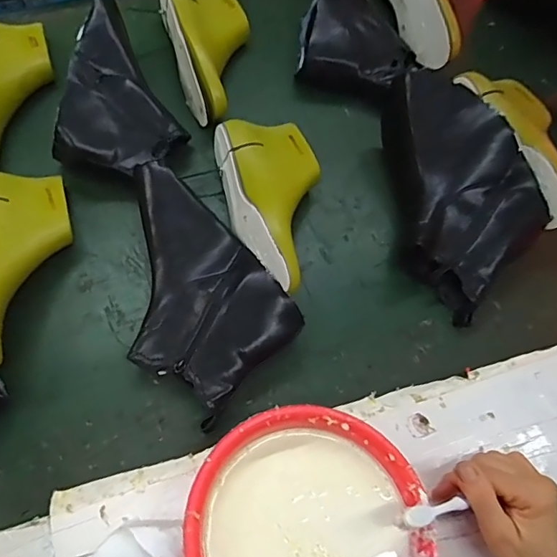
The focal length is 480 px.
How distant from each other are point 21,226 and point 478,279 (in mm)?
515

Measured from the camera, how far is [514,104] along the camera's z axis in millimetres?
686

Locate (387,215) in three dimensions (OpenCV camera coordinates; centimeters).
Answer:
(13.5, -7.7, 63.6)

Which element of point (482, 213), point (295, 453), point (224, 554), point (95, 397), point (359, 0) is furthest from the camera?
point (359, 0)

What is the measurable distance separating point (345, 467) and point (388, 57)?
1.855 feet

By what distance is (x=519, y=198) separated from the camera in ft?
1.948

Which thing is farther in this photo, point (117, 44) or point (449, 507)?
point (117, 44)

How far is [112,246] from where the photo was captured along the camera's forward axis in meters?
0.587

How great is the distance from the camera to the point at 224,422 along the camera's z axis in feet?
1.620

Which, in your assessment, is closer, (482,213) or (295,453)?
(295,453)

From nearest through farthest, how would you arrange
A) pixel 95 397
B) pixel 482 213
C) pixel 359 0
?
pixel 95 397 < pixel 482 213 < pixel 359 0

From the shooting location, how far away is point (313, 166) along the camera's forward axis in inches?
23.34

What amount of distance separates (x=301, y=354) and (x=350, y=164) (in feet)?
0.944

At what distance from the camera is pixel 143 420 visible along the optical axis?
0.490 meters

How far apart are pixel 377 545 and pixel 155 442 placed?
23.1cm

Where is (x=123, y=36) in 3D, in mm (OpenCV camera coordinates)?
(-205, -313, 645)

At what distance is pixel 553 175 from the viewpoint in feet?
1.954

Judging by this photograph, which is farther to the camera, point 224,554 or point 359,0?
point 359,0

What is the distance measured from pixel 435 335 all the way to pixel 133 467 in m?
0.363

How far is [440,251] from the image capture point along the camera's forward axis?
590mm

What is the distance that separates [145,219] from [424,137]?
34.7 cm

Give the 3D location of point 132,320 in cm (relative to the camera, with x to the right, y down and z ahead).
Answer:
(-16.9, 5.0, 54.0)

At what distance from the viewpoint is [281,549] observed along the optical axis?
377 mm
